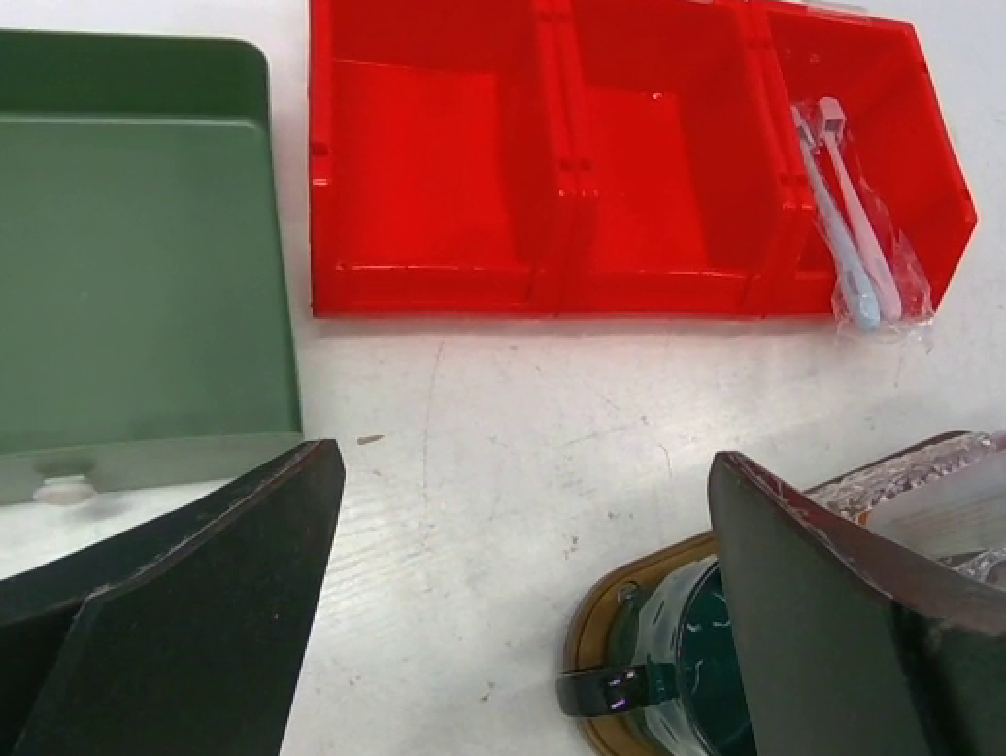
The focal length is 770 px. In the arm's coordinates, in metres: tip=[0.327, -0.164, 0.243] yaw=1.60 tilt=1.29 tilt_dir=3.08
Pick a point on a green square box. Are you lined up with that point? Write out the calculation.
Green square box: pixel (113, 333)
Going straight down, the gripper lands at: (395, 591)
Error right in the image ≈ -0.140 m
Error up in the image ≈ 0.109 m
Image right, in the arm's axes = (cos(yaw), sin(yaw)) = (cos(1.60), sin(1.60)) = (-0.029, 1.000)
Image up, in the arm's axes = (-sin(yaw), cos(yaw)) = (-1.000, -0.029)
Move = error right × image right + error up × image up = -0.140 × (-0.029, 1.000) + 0.109 × (-1.000, -0.029) = (-0.105, -0.143) m
New position = tip + move = (0.327, -0.164) + (-0.105, -0.143) = (0.222, -0.307) m
Length of the move = √((-0.105)² + (-0.143)²) = 0.177 m
Lined up (within 0.02 m)? 0.177 ≥ 0.02, so no
